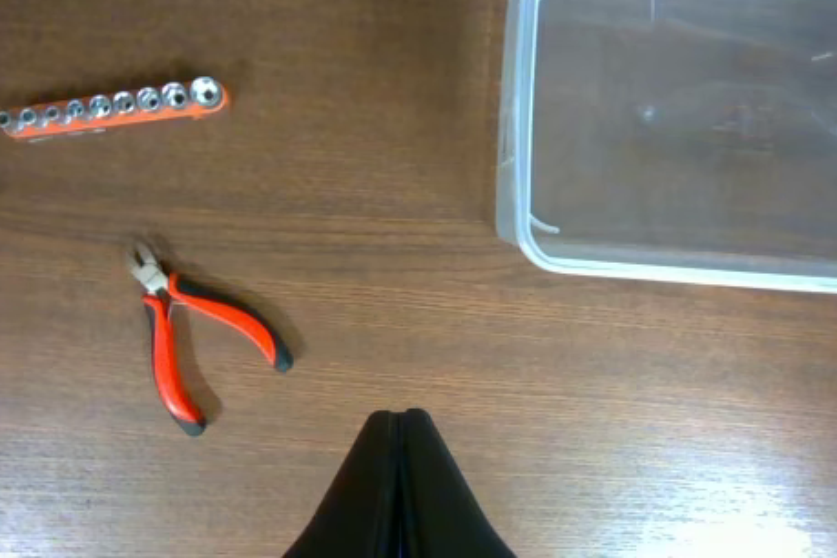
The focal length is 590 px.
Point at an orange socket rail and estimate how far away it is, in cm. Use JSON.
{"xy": [186, 101], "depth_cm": 32.2}
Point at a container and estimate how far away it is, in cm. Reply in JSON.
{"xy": [744, 84], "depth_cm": 35.2}
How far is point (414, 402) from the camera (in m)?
0.339
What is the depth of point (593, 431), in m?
0.344
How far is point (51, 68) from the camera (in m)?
0.332
